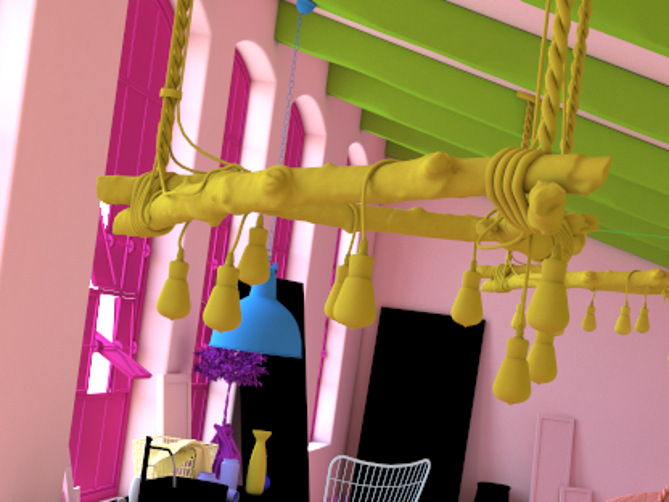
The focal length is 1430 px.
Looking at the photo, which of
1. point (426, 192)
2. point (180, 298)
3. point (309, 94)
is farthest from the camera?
point (309, 94)

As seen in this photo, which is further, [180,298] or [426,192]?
[180,298]

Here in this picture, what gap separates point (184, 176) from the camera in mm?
4408

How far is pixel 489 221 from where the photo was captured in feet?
12.2

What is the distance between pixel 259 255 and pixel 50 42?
2402mm

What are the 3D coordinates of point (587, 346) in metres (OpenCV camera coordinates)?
(2.72, 1.03, 15.20)

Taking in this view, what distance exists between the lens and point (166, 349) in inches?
338

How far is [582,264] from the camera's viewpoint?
602 inches

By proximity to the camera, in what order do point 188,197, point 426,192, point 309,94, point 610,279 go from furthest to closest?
point 309,94 > point 610,279 > point 188,197 > point 426,192

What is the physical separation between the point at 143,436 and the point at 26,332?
2.31 m

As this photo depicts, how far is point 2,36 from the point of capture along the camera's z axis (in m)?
6.12

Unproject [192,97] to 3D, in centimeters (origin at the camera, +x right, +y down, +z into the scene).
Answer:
(-85, -92, 867)

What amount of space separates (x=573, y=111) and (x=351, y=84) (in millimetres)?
7665

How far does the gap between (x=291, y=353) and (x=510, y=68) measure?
1962 millimetres

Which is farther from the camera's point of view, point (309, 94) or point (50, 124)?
point (309, 94)

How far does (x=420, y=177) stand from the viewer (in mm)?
3261

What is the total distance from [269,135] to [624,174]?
8.43ft

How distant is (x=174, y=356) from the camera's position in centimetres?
868

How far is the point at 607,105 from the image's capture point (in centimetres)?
770

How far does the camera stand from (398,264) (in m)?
15.6

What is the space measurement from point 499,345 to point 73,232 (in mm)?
9155

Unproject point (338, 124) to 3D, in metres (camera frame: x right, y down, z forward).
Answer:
(0.04, -1.12, 12.86)

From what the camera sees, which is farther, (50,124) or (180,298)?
(50,124)
